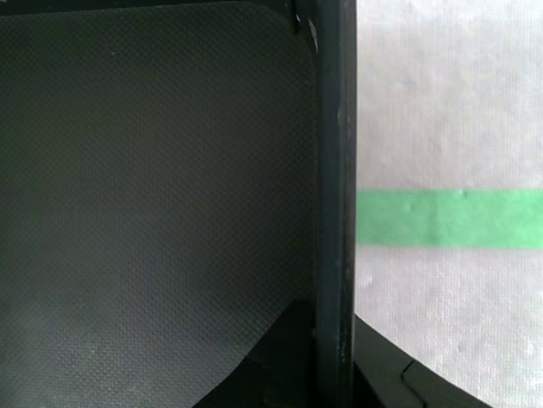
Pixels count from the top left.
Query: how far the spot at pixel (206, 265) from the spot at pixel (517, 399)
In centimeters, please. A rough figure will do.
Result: ~11 centimeters
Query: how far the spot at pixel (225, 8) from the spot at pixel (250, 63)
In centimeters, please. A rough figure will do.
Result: ~2 centimeters
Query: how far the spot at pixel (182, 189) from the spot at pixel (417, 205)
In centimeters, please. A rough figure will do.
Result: ~8 centimeters
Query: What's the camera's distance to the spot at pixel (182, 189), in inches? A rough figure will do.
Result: ~6 inches
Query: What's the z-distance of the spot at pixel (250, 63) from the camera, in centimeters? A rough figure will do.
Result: ~15 centimeters
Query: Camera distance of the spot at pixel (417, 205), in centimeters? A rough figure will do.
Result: ~15 centimeters
